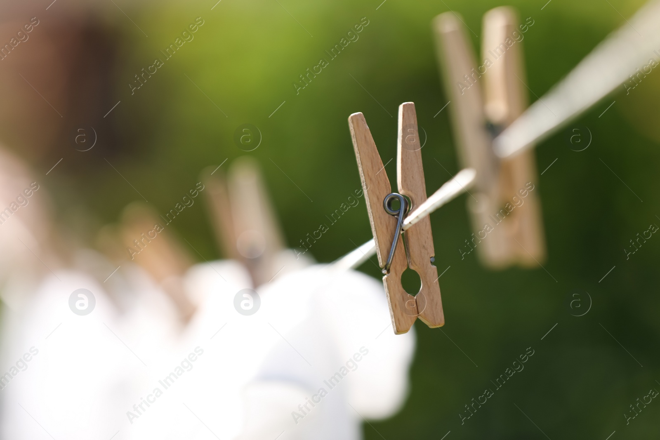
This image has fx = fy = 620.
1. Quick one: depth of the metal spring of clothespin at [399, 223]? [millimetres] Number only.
194
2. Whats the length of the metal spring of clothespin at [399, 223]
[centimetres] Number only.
2.5
